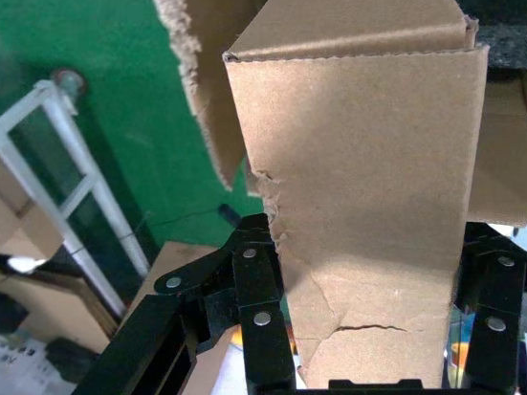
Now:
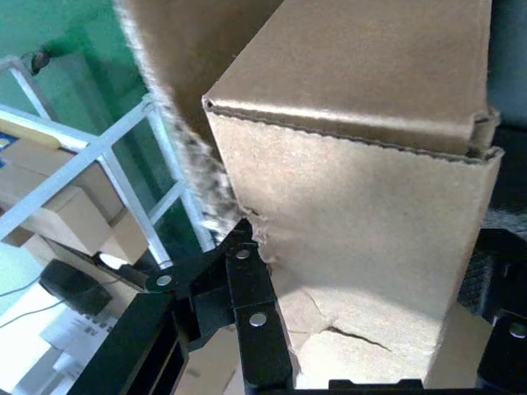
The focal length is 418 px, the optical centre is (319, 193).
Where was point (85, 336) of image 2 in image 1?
[2, 365]
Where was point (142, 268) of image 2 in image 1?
[57, 269]
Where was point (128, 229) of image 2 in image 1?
[38, 222]
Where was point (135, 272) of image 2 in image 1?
[51, 275]
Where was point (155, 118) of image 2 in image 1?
[53, 105]
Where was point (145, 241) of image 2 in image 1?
[59, 236]
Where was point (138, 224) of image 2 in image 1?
[48, 217]
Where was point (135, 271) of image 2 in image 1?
[50, 274]
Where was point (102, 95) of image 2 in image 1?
out of view
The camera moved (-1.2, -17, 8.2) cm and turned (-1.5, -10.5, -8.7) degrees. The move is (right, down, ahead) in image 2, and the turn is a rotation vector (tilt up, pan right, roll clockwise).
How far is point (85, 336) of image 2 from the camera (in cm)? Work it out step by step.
In image 1: (2, 365)
Lens distortion: small
Without the rotation = (2, 365) rotated by (1.5, 10.5, 8.7) degrees = (93, 296)
Disparity in y = 296 - 336 = -40 px
Pixels from centre = 296 - 193 = 103 px
Depth = (focal length * move down - pixels from centre * move ahead) / disparity = (418 * (-17) - 103 * 8.2) / (-40) = (-7106 - 844.6) / (-40) = -7950.6 / (-40) = 198.8 cm
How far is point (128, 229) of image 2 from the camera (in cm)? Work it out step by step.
In image 1: (38, 222)
Lens distortion: small
Without the rotation = (38, 222) rotated by (1.5, 10.5, 8.7) degrees = (138, 176)
Disparity in y = 176 - 229 = -53 px
Pixels from centre = 176 - 193 = -17 px
Depth = (focal length * move down - pixels from centre * move ahead) / disparity = (418 * (-17) - (-17) * 8.2) / (-53) = (-7106 - (-139.4)) / (-53) = -6966.6 / (-53) = 131.4 cm
